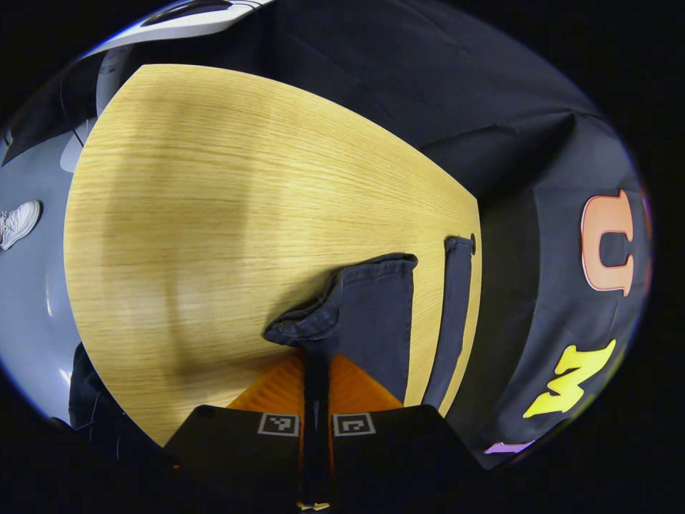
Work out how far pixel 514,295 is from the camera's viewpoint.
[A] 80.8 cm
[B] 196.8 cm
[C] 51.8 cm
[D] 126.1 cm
[C]

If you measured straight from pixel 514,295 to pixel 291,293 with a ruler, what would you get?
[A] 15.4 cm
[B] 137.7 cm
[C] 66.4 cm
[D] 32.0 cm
[C]

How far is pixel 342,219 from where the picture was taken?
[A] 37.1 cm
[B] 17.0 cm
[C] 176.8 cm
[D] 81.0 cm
[B]

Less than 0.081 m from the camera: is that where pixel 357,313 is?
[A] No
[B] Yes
[A]

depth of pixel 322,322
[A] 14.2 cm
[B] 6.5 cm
[A]

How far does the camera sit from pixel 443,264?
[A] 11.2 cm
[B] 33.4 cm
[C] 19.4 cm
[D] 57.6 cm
[B]

